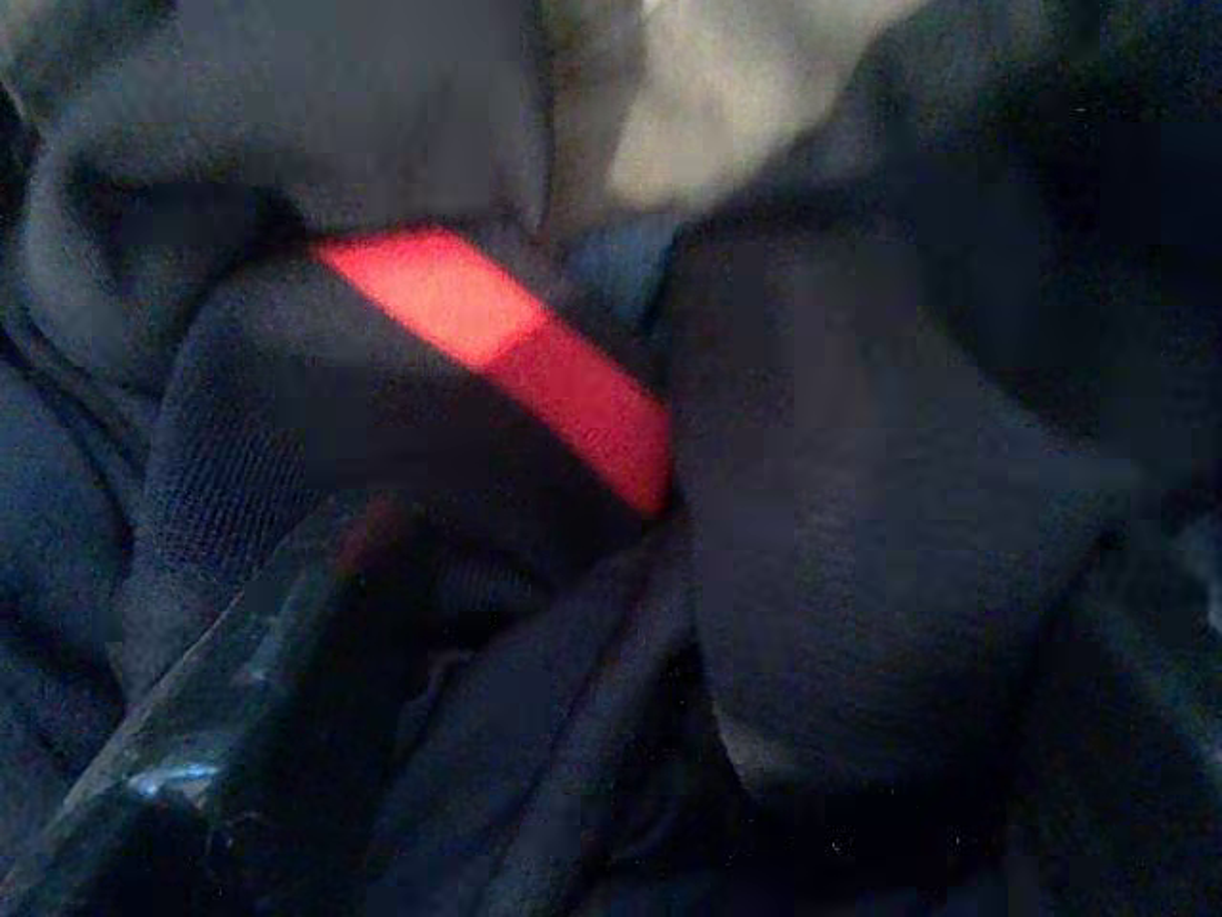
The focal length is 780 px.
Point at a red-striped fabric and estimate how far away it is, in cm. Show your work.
Location: (426, 277)
Edge pixels: (488, 379), (543, 308)
Span in pixels = √((543 − 488)² + (379 − 308)²) = 90 px
Actual span ≈ 1.3 cm
Depth = focal length × actual span / span in pixels = 780 × 1.3 / 90 = 11.3 cm
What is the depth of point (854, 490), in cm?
8.0
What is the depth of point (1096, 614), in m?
0.068
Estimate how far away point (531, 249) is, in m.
0.114
